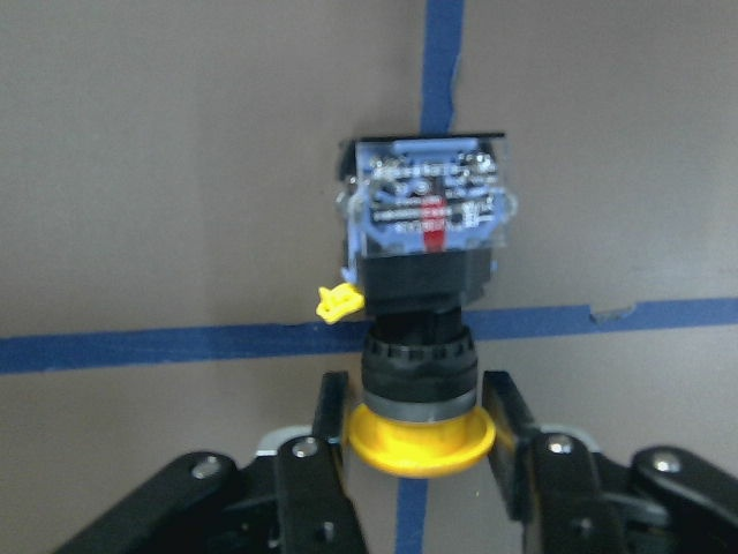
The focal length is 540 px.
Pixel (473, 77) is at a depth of 15 cm.
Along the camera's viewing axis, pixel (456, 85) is 14 cm out.
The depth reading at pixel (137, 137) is 13 cm.
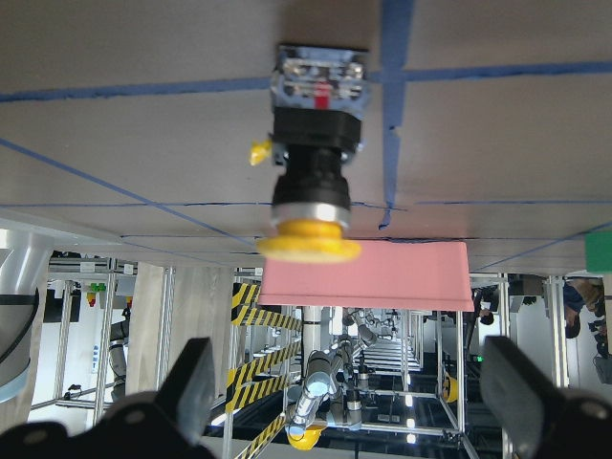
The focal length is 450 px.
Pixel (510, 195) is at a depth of 36 cm.
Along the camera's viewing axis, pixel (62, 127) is 24 cm out.
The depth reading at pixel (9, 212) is 50 cm.
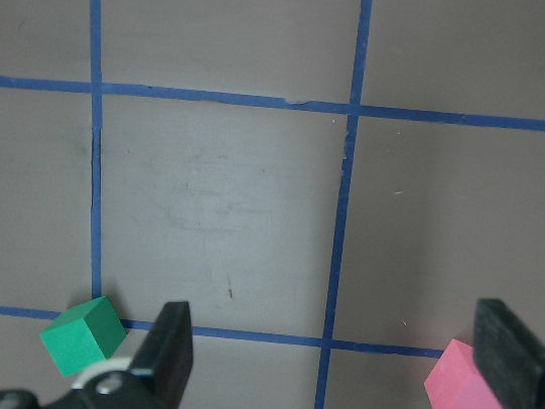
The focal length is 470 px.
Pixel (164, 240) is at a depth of 46 cm.
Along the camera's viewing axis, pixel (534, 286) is 44 cm out.
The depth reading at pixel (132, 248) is 47 cm.
